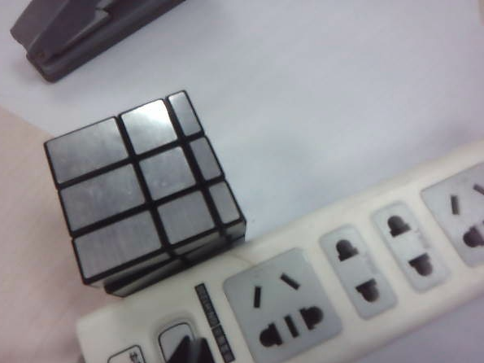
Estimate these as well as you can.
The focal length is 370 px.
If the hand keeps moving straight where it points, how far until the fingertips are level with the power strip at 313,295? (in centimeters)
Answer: Approx. 3.9 centimeters
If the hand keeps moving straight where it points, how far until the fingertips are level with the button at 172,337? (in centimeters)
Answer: Approx. 2.8 centimeters
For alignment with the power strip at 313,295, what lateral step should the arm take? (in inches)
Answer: 1.6 inches to the right
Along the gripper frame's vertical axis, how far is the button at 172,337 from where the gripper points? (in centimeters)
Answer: 3.0 centimeters down
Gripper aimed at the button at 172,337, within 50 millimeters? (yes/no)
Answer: Yes
